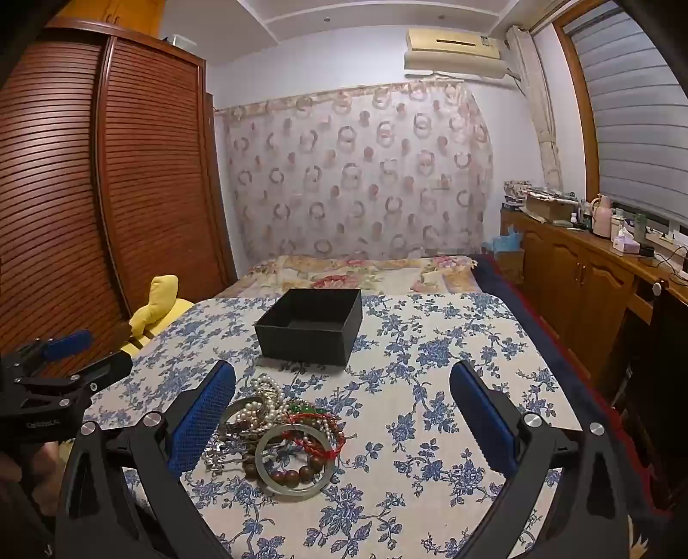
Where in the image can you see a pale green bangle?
[294, 462]

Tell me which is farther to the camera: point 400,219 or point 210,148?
point 400,219

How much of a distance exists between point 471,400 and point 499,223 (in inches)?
96.15

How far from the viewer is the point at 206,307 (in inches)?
22.25

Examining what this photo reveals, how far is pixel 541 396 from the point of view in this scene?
9.04 inches

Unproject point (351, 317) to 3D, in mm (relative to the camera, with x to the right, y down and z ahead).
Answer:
(12, 38, 364)

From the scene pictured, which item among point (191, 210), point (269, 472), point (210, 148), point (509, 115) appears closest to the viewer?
point (269, 472)

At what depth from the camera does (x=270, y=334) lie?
1.145 ft

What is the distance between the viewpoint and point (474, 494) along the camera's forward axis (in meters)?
0.153

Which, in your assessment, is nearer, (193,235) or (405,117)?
(193,235)

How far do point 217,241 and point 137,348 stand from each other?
38.04 inches

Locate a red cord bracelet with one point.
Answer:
(331, 453)

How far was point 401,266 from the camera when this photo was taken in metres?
1.457

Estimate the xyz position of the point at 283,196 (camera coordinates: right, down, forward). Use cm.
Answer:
(-51.7, -82.1, 218.1)

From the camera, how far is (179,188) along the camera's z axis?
1.041 m

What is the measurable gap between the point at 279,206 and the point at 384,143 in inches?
41.59

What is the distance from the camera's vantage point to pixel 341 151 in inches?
78.05

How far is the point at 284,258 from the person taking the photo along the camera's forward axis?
1628mm

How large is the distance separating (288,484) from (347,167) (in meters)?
2.196
